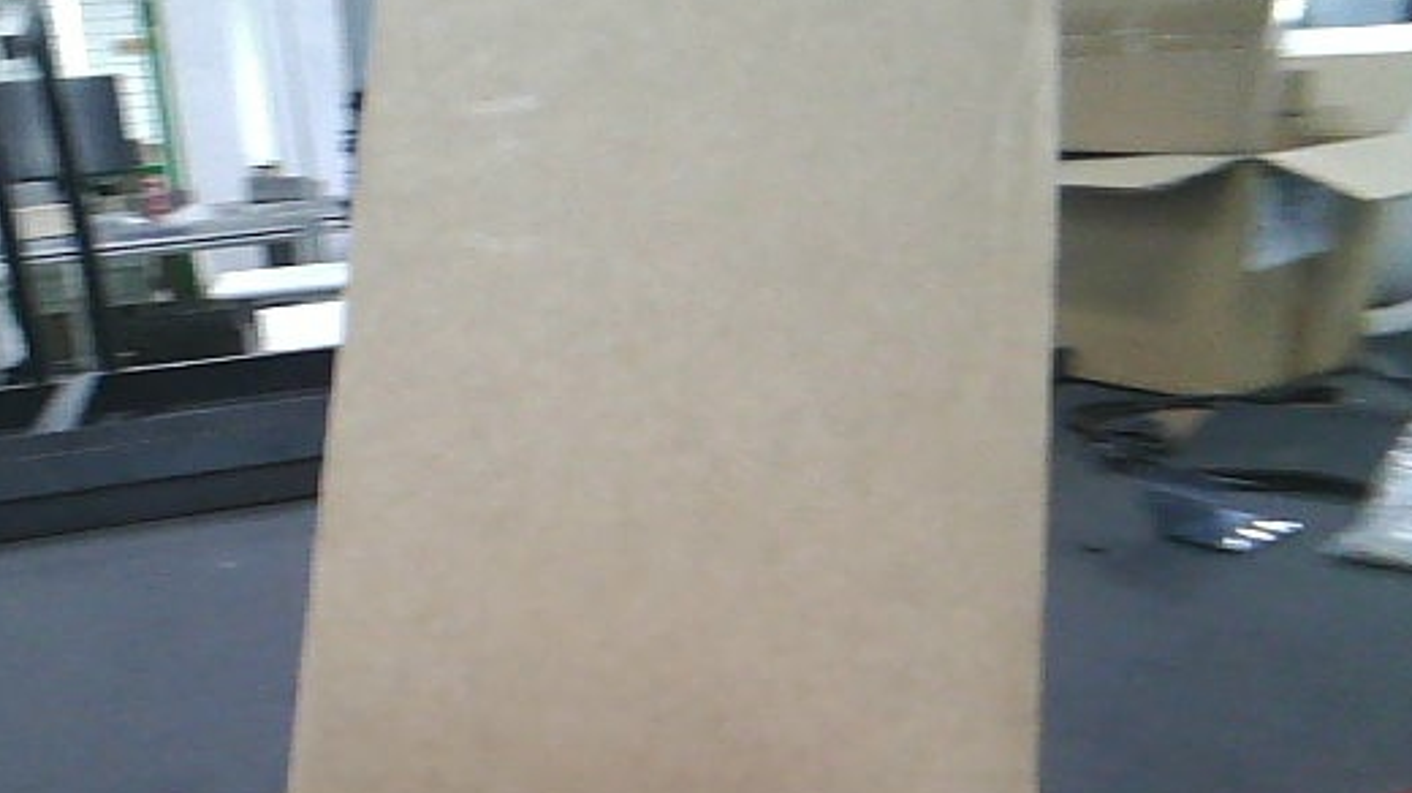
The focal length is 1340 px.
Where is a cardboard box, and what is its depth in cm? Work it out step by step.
Location: (674, 528)
Endpoints: (307, 623), (1040, 648)
Apparent span = sqrt((1040 - 307)^2 + (648 - 623)^2) = 733 px
Physical span ≈ 4.9 cm
Distance from the camera = focal length * physical span / apparent span = 1340 * 4.9 / 733 = 9.0 cm
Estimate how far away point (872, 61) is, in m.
0.092
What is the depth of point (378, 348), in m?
0.093
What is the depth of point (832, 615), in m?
0.088
